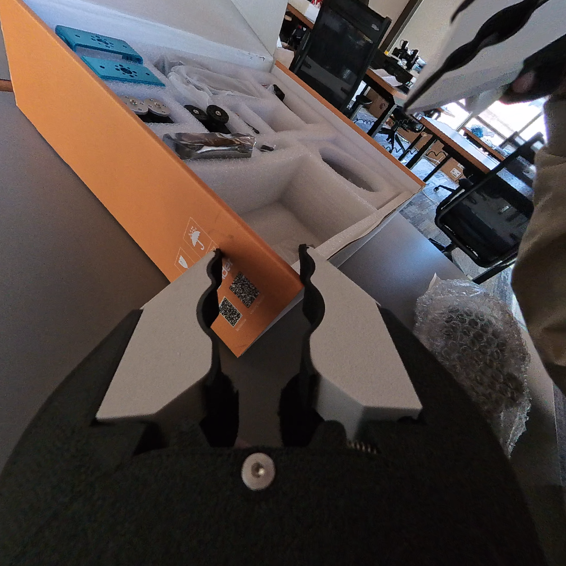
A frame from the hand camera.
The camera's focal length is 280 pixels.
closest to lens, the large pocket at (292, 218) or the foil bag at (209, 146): The foil bag
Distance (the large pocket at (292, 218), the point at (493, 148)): 3825 mm
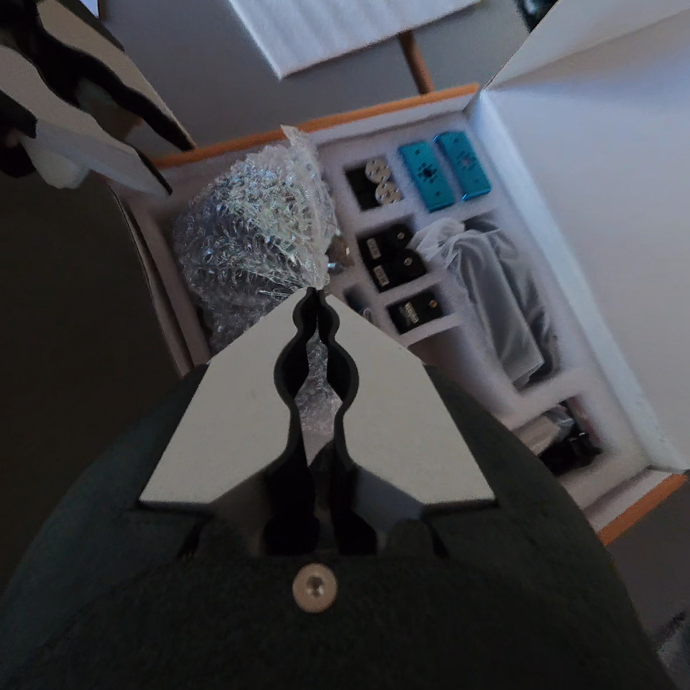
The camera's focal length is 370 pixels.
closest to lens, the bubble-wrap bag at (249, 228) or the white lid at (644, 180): The bubble-wrap bag
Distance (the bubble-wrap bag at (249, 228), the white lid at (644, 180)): 312 mm
